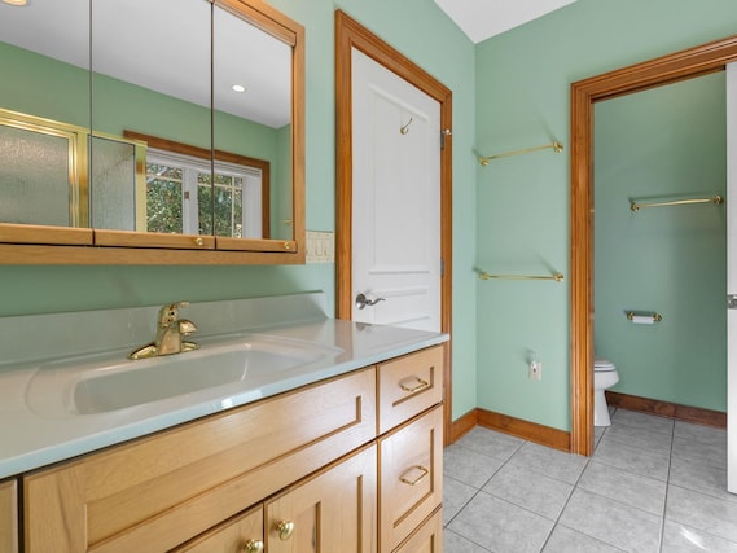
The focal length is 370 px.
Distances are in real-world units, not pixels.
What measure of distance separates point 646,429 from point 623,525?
119 cm

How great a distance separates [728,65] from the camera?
169 cm

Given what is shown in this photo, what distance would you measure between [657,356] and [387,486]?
2645 millimetres

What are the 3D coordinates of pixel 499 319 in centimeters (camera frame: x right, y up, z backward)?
(83, -27, -237)

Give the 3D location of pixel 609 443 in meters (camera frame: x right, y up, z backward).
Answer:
(1.42, -0.98, -2.21)

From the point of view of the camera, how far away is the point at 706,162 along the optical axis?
243 centimetres

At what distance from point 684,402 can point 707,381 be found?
0.20m

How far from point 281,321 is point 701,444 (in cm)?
255

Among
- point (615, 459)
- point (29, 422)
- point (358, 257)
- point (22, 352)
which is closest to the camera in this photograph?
point (29, 422)

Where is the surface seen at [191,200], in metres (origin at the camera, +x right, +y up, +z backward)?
(-0.48, 0.21, -1.01)

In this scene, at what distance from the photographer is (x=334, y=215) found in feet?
4.86

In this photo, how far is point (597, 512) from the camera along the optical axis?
1582 millimetres

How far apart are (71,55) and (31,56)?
7 cm

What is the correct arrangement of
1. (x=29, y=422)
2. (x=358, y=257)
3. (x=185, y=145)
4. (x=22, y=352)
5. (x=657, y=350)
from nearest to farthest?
(x=29, y=422) → (x=22, y=352) → (x=185, y=145) → (x=358, y=257) → (x=657, y=350)

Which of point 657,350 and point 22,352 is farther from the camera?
point 657,350

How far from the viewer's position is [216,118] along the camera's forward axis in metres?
1.08

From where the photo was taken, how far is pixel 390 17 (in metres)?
1.75

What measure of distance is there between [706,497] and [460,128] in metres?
2.21

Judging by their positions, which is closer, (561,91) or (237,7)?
(237,7)

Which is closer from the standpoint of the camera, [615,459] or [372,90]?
[372,90]

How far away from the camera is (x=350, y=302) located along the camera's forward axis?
1531 mm

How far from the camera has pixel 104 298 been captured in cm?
93

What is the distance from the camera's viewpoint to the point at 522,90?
2261mm
